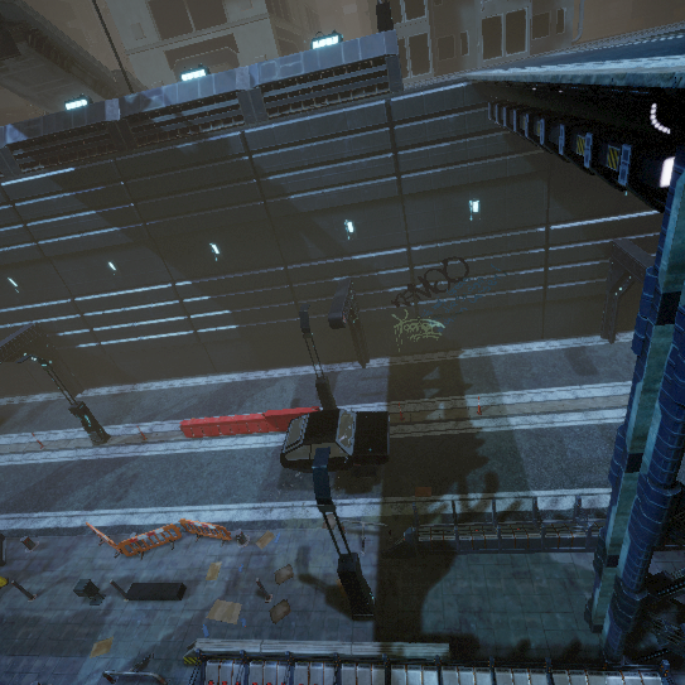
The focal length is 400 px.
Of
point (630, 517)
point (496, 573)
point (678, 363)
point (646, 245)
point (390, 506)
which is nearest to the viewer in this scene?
point (678, 363)

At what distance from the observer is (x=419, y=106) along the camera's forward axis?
14898 mm

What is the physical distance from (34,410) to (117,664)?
18.4 meters

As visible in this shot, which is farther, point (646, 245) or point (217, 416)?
point (217, 416)

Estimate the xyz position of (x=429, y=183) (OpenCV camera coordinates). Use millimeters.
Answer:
(3654, -6621, 16373)

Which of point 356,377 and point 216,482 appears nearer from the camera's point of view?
point 216,482

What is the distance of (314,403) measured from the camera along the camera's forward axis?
783 inches

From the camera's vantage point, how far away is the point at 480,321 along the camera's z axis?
19.8m

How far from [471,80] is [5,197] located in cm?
2126

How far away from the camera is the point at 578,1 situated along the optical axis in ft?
165

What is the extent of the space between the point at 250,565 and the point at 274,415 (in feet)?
20.3

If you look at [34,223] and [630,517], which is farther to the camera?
[34,223]

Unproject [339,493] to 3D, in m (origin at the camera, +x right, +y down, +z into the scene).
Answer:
(-0.04, 5.58, 15.18)

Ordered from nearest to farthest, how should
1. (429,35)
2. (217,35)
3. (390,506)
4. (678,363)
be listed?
(678,363) < (390,506) < (429,35) < (217,35)

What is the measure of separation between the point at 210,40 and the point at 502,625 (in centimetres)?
3976

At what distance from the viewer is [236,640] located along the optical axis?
36.5ft

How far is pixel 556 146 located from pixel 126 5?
37061 mm

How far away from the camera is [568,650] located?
9836 millimetres

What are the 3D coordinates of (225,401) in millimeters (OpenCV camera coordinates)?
(-6073, 3066, 21637)

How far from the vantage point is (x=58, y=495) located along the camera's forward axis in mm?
18611

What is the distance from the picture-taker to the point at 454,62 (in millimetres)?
26374

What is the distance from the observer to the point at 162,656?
1206cm

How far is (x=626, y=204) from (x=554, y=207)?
9.35 feet
